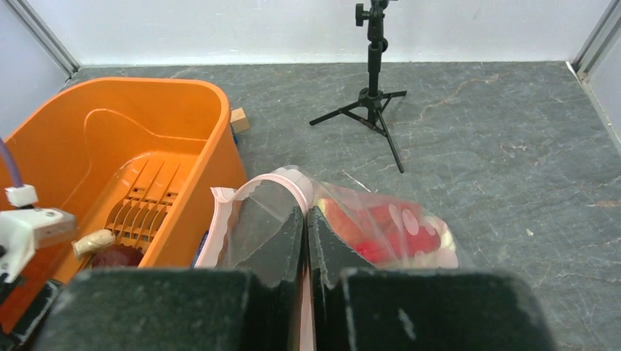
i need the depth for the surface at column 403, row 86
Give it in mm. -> Estimated at 602mm.
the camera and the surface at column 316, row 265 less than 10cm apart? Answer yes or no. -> Yes.
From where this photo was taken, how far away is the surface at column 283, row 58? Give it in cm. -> Depth: 70.6cm.
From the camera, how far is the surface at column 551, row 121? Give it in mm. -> 509mm.
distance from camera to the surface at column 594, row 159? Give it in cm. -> Close to 45.7cm.
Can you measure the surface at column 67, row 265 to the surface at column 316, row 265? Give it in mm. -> About 501mm apart.
